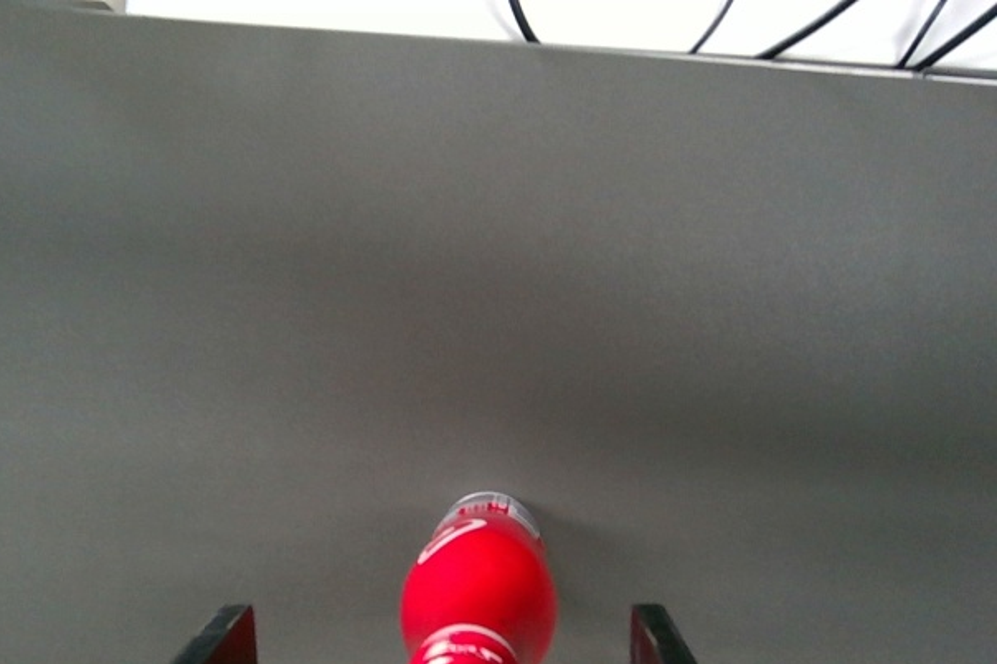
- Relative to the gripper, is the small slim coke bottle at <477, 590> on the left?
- No
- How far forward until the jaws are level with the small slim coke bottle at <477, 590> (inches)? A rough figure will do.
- Roughly 1 in
